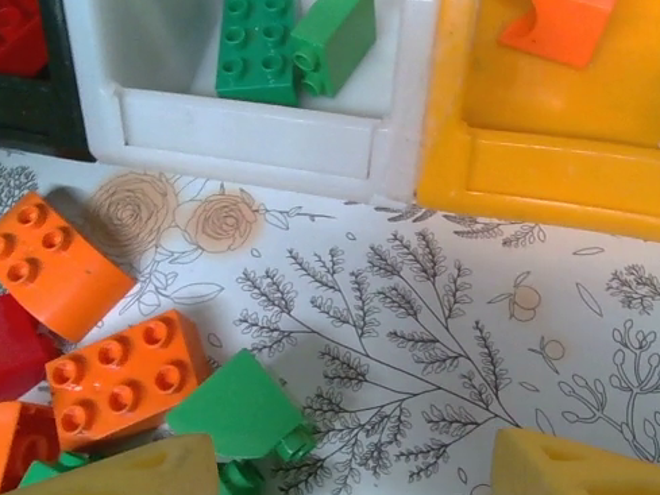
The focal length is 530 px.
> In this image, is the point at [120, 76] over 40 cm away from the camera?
no
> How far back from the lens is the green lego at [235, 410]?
15.3 cm
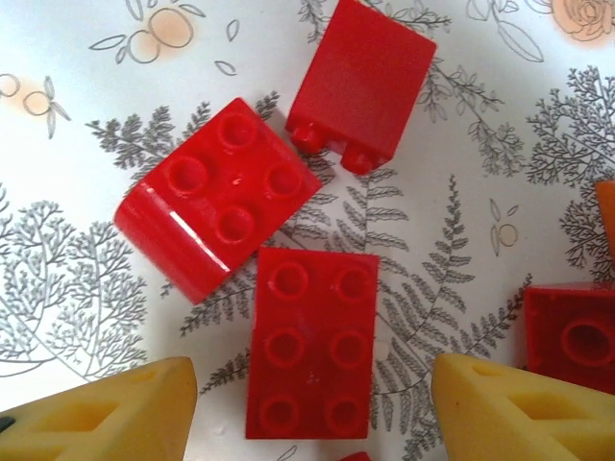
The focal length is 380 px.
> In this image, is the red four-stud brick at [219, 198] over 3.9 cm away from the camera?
yes
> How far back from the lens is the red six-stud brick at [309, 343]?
9.4 cm
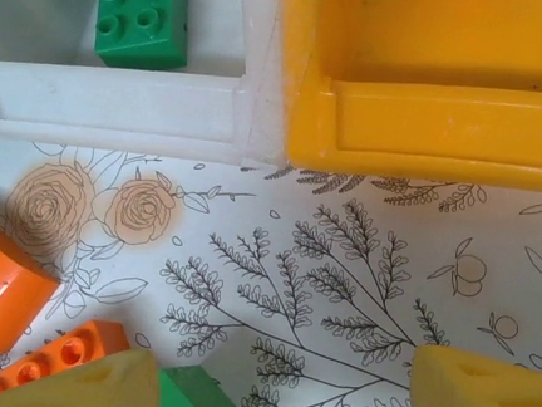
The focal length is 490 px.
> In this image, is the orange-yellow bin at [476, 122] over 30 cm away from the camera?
no
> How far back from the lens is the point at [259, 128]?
14.5 cm
